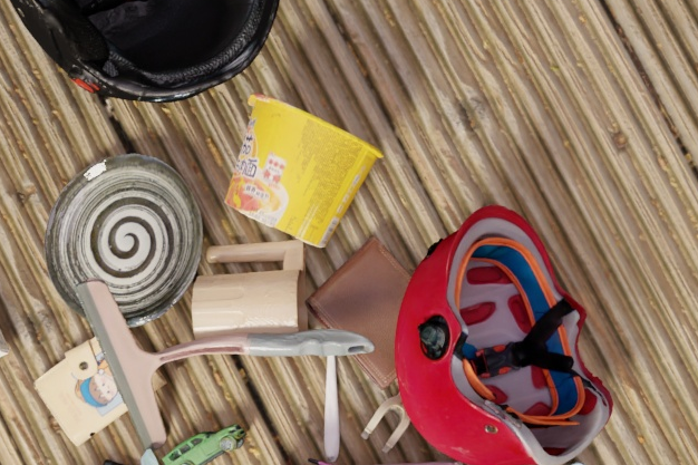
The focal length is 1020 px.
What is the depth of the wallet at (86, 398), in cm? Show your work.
Edge pixels: (65, 352), (110, 424)
Actual span: about 8.7 cm
Span in pixels = sqrt((110 - 65)^2 + (424 - 352)^2) = 85 px
Distance from the camera = focal length * actual span / span in pixels = 1020 * 8.7 / 85 = 104.4 cm
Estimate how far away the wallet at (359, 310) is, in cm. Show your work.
Edge pixels: (312, 293), (395, 380)
Actual span: about 12.0 cm
Span in pixels = sqrt((395 - 312)^2 + (380 - 293)^2) = 120 px
Distance from the camera = focal length * actual span / span in pixels = 1020 * 12.0 / 120 = 102.0 cm
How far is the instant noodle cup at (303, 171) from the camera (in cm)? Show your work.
Edge pixels: (250, 96), (381, 158)
Actual span: about 14.0 cm
Span in pixels = sqrt((381 - 250)^2 + (158 - 96)^2) = 145 px
Distance from the camera = focal length * actual span / span in pixels = 1020 * 14.0 / 145 = 98.5 cm
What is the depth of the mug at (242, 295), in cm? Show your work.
Edge pixels: (192, 289), (307, 289)
Actual span: about 11.6 cm
Span in pixels = 307 - 192 = 115 px
Distance from the camera = focal length * actual span / span in pixels = 1020 * 11.6 / 115 = 102.9 cm
